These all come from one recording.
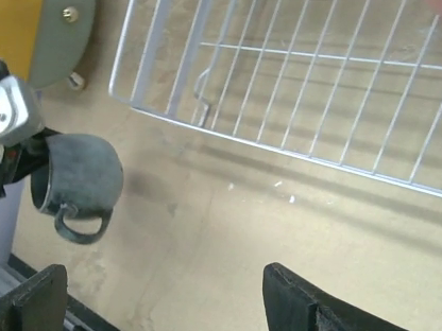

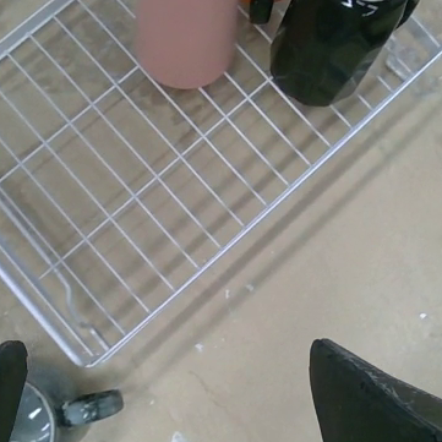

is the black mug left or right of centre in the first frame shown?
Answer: Left
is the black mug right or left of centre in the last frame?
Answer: Right
